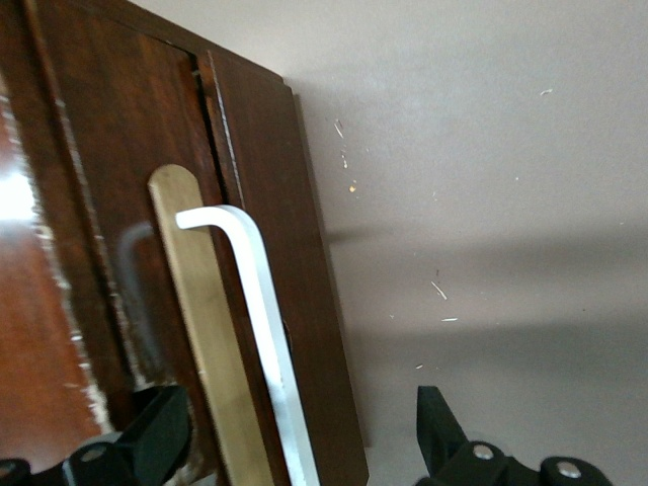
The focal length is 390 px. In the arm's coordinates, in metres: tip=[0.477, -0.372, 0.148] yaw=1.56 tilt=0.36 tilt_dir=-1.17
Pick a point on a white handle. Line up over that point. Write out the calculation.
White handle: pixel (233, 220)
Going straight down, the gripper lands at: (379, 282)
Error right in the picture ≈ -0.027 m
Error up in the picture ≈ 0.073 m
Picture right, in the arm's axes = (cos(yaw), sin(yaw)) = (cos(1.56), sin(1.56)) = (0.011, 1.000)
Picture up, in the arm's axes = (-sin(yaw), cos(yaw)) = (-1.000, 0.011)
Move = error right × picture right + error up × picture up = -0.027 × (0.011, 1.000) + 0.073 × (-1.000, 0.011) = (-0.073, -0.026) m
New position = tip + move = (0.477, -0.372) + (-0.073, -0.026) = (0.404, -0.398) m
Length of the move = √((-0.073)² + (-0.026)²) = 0.077 m
Lined up before moving (within 0.02 m)? 0.077 ≥ 0.02, so no
